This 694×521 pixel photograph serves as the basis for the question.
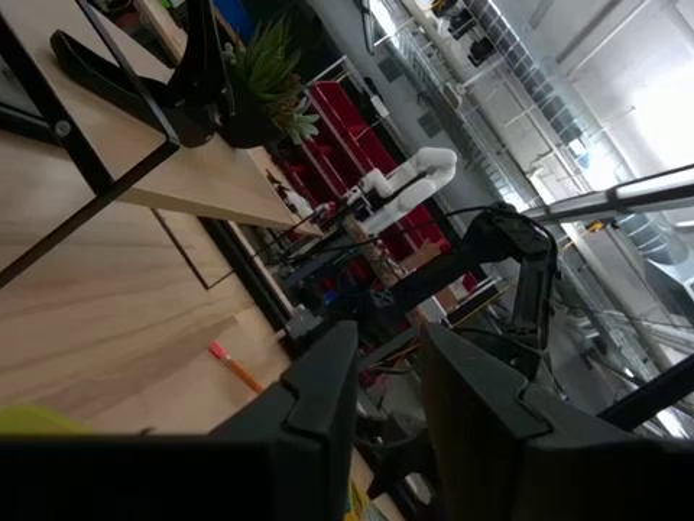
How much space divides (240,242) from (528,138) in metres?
3.885

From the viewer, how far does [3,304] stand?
29.8 centimetres

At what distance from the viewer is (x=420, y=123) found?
168.36 inches

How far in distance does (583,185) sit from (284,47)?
3675 millimetres

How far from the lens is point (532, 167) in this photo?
413.3 centimetres

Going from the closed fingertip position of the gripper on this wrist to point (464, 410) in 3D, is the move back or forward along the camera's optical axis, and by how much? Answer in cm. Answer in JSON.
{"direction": "back", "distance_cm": 3.3}

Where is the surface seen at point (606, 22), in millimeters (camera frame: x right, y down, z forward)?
(1675, -1534, 2993)

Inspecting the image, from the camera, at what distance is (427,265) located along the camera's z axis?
751 millimetres

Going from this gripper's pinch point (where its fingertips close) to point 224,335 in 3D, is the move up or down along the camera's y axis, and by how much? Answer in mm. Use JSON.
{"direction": "down", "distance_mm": 72}

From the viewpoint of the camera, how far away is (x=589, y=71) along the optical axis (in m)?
3.405

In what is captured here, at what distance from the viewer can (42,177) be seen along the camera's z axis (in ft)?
1.437

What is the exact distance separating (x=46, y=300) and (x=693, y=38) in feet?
10.348

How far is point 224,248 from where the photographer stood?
2.584 feet

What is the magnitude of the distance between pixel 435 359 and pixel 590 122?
13.234 feet

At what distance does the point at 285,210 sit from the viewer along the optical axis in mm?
590

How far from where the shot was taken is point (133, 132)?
0.270m

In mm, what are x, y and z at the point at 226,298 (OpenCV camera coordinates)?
(-170, 54, 660)

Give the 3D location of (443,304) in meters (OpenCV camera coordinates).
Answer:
(0.624, 0.287, 3.033)

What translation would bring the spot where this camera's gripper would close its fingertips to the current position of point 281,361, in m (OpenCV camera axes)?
(-0.109, 0.130, 0.589)

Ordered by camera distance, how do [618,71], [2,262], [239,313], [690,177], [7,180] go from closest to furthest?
[2,262] < [7,180] < [239,313] < [690,177] < [618,71]

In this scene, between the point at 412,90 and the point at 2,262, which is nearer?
the point at 2,262

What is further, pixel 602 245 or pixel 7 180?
pixel 602 245

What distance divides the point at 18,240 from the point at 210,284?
29.8 centimetres

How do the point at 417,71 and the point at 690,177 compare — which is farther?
the point at 417,71

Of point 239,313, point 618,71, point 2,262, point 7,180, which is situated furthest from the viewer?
point 618,71

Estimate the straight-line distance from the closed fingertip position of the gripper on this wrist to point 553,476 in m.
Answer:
0.059

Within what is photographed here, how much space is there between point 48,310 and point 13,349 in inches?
2.02
